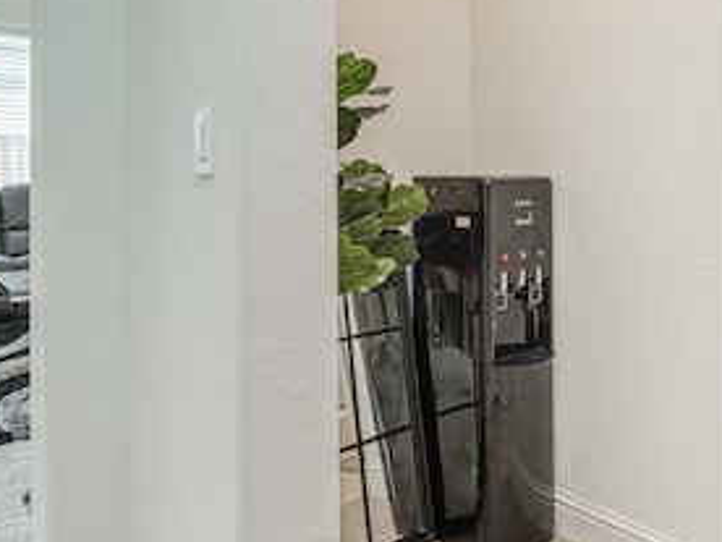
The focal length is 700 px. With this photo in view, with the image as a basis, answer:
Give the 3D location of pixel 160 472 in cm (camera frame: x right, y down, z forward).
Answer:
(-41, 40, 154)

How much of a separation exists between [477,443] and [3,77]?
16.7 feet

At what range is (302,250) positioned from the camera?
1.23 m

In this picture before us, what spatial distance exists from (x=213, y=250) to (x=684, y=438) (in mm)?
1444

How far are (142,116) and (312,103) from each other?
49cm

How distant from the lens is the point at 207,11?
1176 millimetres

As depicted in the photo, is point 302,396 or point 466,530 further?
point 466,530

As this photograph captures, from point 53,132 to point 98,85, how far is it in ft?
0.46

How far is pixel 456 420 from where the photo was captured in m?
2.20

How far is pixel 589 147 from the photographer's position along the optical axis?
2.10 metres

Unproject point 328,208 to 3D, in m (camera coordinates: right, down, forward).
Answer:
(-0.06, -0.12, 1.26)

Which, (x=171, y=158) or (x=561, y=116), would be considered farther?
(x=561, y=116)

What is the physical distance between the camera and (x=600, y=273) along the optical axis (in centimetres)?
212

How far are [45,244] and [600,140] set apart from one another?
5.04ft

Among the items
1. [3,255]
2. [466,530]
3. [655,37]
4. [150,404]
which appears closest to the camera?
[150,404]

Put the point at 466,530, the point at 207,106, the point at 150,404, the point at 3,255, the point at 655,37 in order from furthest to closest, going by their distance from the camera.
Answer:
the point at 3,255 → the point at 466,530 → the point at 655,37 → the point at 150,404 → the point at 207,106

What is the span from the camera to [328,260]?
1.28 m

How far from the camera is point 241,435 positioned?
1208 millimetres

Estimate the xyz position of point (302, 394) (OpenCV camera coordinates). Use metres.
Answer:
(-0.10, 0.20, 1.27)

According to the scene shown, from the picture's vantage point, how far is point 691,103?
182 cm

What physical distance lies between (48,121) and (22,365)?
2.91m

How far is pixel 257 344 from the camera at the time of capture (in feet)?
3.92

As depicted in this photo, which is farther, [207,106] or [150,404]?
[150,404]
